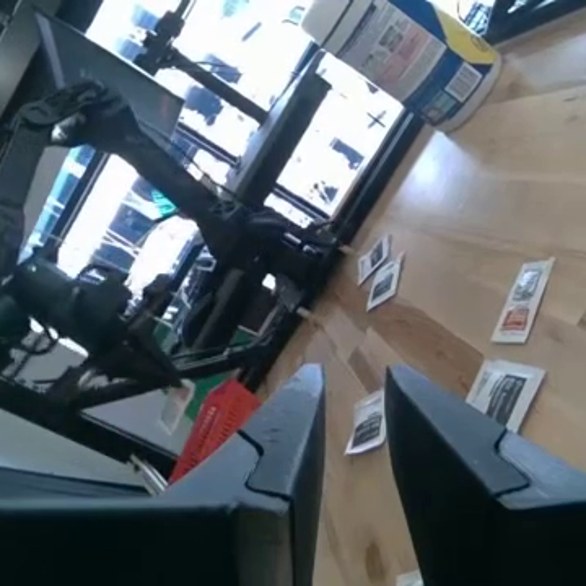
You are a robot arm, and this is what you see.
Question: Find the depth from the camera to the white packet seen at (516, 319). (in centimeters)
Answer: Roughly 34.3 centimetres

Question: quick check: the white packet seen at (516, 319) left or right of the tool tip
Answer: Right

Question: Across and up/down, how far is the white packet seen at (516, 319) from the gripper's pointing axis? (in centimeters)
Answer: Right 12.2 centimetres; down 7.9 centimetres

